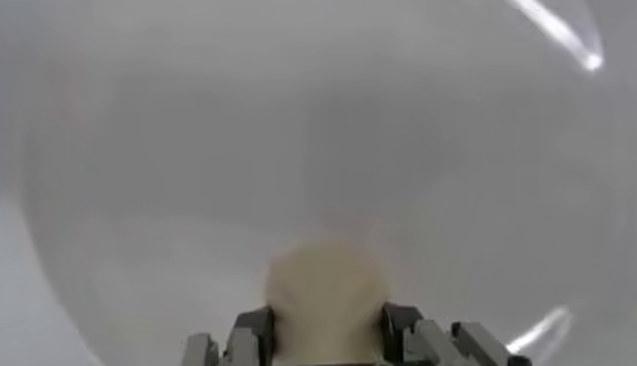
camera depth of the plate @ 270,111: 28.2 centimetres
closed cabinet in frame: NO
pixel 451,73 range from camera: 29.4 centimetres
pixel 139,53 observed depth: 26.9 centimetres
